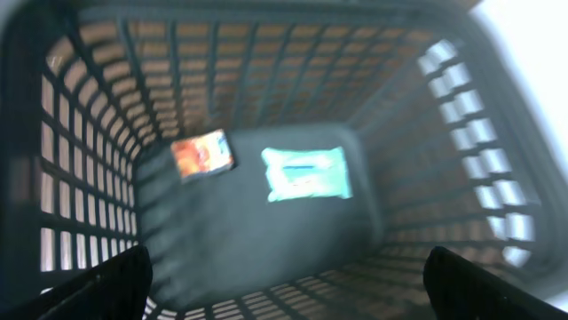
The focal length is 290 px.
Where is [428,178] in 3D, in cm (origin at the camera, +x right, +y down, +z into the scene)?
(18.7, 2.4, 37.8)

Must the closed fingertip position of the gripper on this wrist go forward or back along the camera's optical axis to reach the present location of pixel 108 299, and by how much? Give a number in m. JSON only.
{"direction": "back", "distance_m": 0.019}

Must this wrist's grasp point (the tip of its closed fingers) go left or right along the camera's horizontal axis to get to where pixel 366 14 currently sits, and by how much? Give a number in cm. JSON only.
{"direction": "right", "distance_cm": 7.9}

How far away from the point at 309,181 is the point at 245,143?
0.375ft

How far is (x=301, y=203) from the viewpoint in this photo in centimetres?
43.7

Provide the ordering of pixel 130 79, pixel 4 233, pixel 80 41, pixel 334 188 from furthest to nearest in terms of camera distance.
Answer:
pixel 334 188
pixel 130 79
pixel 80 41
pixel 4 233

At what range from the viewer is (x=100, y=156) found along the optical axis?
277 mm

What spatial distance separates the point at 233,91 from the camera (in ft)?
1.127

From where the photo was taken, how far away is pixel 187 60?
27.8cm

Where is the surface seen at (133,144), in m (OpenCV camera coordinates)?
(-0.193, -0.020, 0.362)

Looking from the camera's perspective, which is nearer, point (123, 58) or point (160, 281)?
point (123, 58)

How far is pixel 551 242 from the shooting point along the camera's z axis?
0.250 meters

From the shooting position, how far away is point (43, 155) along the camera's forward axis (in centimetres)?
18.3

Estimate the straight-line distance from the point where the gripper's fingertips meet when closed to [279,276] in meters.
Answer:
0.322

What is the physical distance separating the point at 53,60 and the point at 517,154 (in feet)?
1.318

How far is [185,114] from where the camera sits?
0.364 metres

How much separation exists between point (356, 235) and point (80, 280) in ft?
1.355

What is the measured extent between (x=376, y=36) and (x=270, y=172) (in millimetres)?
230

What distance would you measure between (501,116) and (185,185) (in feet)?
1.261

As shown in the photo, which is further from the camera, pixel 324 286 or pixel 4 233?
pixel 324 286

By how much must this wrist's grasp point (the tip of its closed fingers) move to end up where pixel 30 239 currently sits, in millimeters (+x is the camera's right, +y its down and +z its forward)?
(-141, 10, 63)

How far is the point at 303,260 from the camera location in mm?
408

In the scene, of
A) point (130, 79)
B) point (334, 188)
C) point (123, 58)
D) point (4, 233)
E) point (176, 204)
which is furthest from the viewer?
point (334, 188)

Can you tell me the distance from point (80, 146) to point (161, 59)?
0.104 meters

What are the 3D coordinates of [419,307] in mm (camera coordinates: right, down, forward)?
(116, 129, 250)

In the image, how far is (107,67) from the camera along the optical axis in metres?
0.251

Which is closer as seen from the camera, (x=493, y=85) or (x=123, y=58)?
(x=123, y=58)
